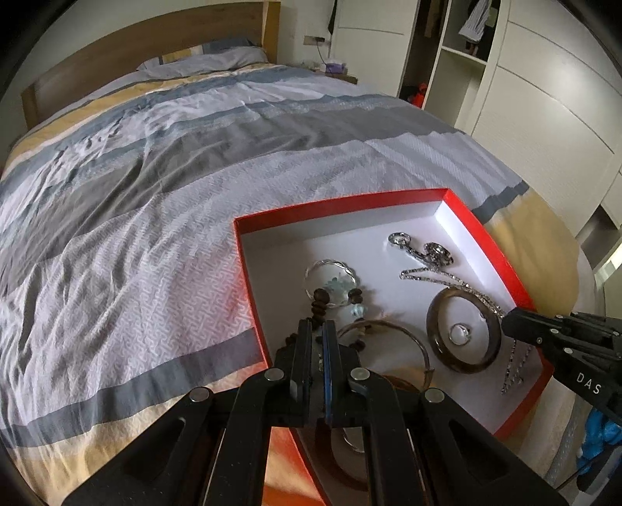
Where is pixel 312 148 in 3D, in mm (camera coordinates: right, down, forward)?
(-4, -149, 282)

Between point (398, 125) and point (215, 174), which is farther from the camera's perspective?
point (398, 125)

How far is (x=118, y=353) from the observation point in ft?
0.386

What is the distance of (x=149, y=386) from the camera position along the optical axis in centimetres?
10.9

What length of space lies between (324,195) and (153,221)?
0.566 ft

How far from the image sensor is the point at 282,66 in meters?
0.853

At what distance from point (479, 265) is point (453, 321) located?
2.74 inches

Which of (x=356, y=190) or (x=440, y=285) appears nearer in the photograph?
(x=440, y=285)

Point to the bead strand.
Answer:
(320, 299)

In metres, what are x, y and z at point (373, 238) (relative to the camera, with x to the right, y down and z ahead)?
(0.050, -0.023, 0.203)

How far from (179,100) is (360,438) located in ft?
2.653

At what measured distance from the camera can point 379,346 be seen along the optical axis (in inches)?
5.87

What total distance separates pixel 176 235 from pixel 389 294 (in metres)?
0.185

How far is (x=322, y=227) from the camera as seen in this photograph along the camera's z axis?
0.623ft

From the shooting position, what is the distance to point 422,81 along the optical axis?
45.36 inches

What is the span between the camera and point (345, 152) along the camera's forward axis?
283mm

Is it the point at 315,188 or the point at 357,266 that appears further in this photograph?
the point at 315,188

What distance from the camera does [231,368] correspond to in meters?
0.128
